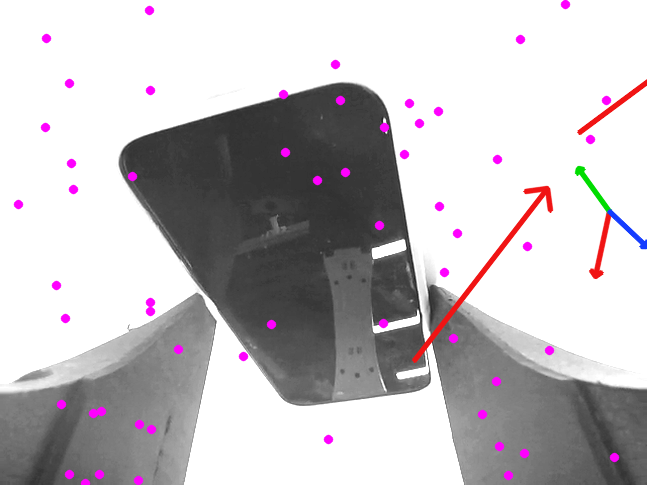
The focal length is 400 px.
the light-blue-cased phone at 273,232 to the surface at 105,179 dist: 2.1 inches
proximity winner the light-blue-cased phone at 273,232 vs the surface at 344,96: the surface at 344,96
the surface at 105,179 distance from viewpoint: 4.6 inches
